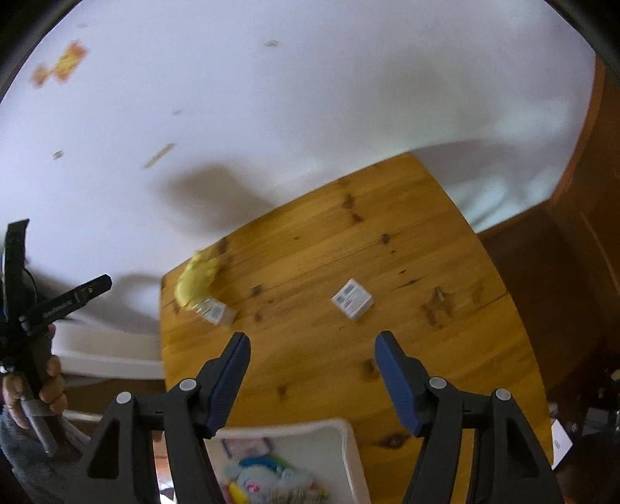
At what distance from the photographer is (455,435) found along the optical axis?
1.82 inches

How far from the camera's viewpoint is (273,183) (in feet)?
1.40

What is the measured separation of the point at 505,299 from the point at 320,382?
29.8 cm

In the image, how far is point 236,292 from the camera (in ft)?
1.46

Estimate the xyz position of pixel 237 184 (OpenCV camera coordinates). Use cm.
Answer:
(-13.3, -14.7, 40.6)

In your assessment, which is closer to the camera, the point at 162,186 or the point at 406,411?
the point at 406,411

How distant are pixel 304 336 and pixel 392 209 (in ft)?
0.82

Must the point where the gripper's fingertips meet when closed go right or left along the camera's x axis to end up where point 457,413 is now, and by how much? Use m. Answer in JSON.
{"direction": "right", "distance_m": 0.046}

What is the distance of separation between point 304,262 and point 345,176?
0.19 m

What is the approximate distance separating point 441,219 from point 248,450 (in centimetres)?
48.7

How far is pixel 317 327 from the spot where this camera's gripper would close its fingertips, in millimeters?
233

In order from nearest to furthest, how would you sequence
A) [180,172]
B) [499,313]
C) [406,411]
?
1. [406,411]
2. [499,313]
3. [180,172]

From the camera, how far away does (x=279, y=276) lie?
1.367ft

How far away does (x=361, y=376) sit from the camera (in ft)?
0.99

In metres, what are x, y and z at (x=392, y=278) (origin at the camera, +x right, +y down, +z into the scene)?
(0.122, 0.020, 0.337)

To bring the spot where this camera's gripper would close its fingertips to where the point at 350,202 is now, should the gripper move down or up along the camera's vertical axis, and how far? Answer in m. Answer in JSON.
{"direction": "up", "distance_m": 0.147}

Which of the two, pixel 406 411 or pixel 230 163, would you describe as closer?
pixel 406 411

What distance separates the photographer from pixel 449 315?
0.928 ft

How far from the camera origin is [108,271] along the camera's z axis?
0.47 meters

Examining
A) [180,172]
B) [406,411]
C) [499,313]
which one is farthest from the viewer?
[180,172]

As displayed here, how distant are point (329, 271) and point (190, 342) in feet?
1.09

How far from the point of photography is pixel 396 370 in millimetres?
85

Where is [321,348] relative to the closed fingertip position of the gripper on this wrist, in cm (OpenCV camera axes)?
(1.6, 8.8, 21.1)

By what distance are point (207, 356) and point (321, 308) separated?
252 millimetres

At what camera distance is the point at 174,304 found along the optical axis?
510mm

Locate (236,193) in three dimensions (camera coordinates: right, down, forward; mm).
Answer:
(-139, -135, 425)

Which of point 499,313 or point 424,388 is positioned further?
point 499,313
